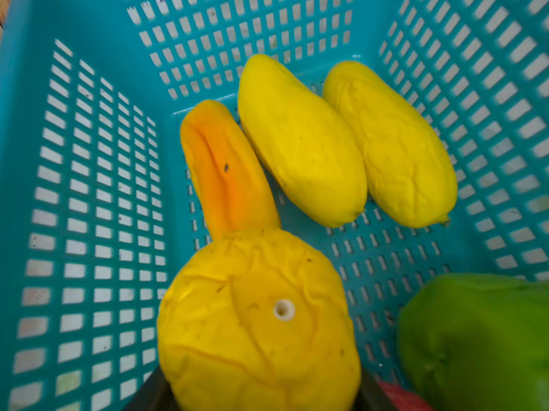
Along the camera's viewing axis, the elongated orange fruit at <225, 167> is 0.140 m out.
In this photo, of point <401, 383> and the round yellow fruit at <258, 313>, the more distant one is point <401, 383>.
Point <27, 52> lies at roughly 0.112 m from the camera.
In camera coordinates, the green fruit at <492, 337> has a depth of 0.091 m.
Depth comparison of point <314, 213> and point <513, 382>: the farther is point <314, 213>.
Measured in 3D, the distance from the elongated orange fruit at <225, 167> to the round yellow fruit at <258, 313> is 0.096 m.
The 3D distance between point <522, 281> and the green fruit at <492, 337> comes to 0.035 m.
